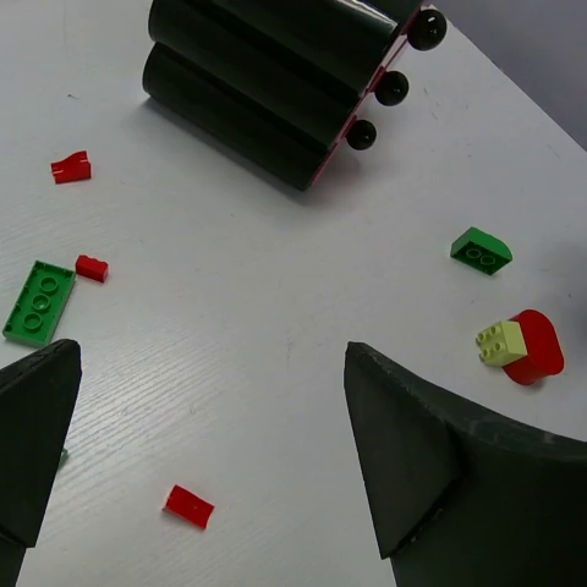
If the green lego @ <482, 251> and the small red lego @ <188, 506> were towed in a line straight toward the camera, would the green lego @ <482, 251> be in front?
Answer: no
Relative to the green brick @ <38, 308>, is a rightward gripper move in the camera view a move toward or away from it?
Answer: away from
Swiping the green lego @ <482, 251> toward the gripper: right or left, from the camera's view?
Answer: left
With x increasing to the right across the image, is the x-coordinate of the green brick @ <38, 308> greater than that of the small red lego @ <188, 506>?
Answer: no
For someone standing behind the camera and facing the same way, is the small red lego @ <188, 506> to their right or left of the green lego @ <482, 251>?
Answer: left
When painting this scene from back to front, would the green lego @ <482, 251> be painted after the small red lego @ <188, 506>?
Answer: no
